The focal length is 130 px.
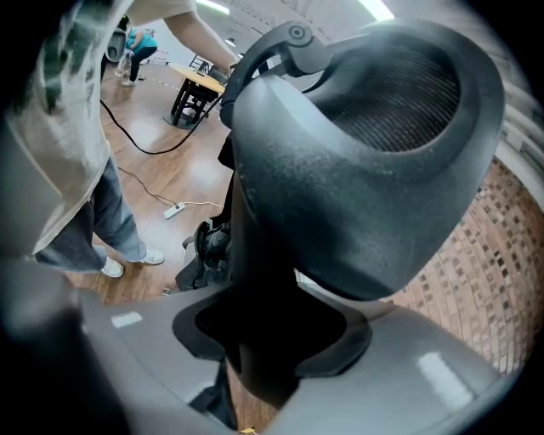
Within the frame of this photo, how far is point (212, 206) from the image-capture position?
126.0cm

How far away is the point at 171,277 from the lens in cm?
71.6

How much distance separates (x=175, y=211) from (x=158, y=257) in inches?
15.73

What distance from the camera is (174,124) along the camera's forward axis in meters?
1.343

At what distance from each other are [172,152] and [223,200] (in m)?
0.854

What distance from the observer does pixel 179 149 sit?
126.3 cm

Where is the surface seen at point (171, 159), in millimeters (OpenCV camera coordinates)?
(-1126, -638, 1120)

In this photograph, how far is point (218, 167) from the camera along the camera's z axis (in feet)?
5.283

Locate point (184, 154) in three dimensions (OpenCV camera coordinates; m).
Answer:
(-1.089, -0.767, 1.282)

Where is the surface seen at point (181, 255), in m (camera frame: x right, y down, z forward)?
(-0.703, 0.289, 0.835)

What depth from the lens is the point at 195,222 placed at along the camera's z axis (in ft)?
3.439

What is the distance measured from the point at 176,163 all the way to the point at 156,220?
2.366ft

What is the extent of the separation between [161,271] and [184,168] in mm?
1073

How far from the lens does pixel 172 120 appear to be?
1.337 m

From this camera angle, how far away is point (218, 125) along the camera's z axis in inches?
87.28

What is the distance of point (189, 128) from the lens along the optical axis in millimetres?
1527

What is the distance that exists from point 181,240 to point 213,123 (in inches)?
97.16
